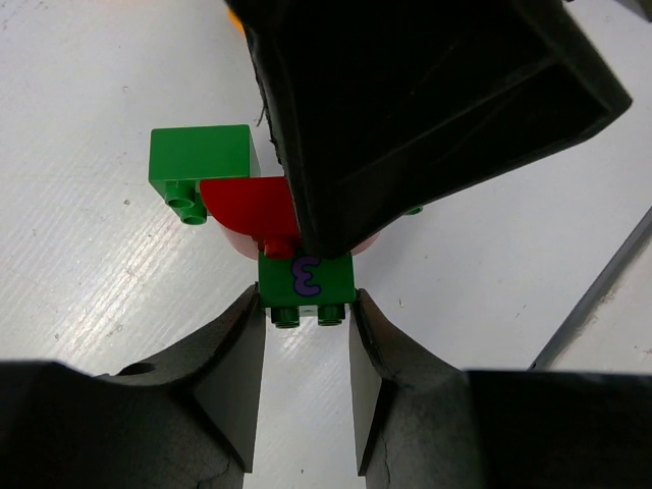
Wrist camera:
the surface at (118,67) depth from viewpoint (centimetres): 22.2
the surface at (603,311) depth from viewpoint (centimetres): 28.7
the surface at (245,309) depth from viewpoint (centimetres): 11.7
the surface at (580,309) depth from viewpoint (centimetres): 28.8
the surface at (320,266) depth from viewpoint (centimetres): 13.1
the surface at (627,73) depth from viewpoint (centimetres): 27.7
